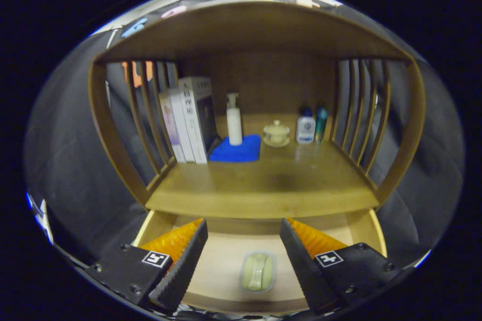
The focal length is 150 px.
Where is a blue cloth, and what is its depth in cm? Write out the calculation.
Position in the image: (243, 153)
Edge pixels: (213, 151), (260, 147)
Span in pixels = √((260 − 213)² + (151 − 147)²) = 47 px
Real span ≈ 13.8 cm
Depth = focal length × real span / span in pixels = 150 × 13.8 / 47 = 44.0 cm
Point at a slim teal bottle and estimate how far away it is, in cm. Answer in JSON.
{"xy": [321, 113], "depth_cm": 41.4}
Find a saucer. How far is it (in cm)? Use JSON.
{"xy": [284, 143], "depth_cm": 45.9}
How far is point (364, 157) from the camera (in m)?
0.296
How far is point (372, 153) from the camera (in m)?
0.251
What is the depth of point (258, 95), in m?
0.426
